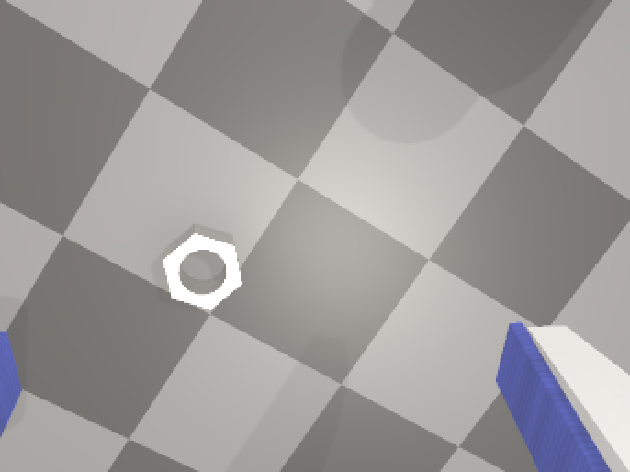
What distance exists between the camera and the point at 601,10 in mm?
139

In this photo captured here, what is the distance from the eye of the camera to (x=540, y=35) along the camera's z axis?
0.138 m

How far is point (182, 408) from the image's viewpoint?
0.498 ft

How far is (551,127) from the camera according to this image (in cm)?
14.6

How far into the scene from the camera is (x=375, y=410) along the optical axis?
6.37 inches

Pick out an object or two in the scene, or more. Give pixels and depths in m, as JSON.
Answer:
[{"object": "nut", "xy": [204, 287], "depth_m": 0.138}]

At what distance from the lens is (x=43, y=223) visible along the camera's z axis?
0.131 metres

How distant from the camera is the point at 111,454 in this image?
15.2cm

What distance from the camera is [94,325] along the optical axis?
0.141 m
